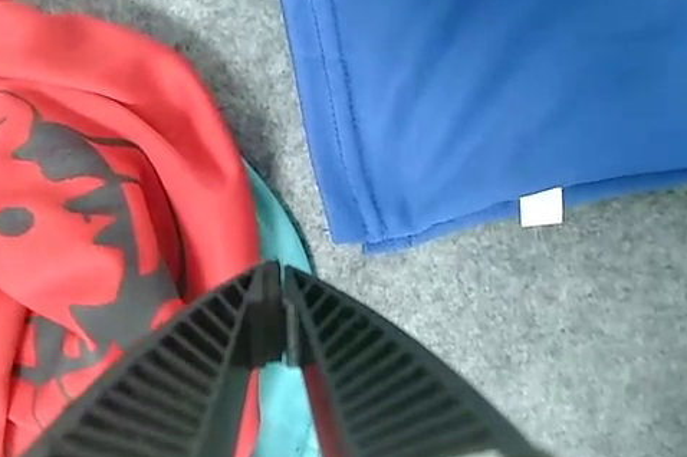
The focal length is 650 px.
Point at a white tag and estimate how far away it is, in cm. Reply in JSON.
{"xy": [539, 209], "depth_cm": 23.4}
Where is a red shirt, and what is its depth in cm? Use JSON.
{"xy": [22, 197], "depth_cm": 18.9}
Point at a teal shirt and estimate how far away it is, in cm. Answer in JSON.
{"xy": [279, 237], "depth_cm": 24.1}
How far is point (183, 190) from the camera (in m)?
0.211
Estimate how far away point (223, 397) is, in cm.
9.7
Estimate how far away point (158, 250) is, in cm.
20.4
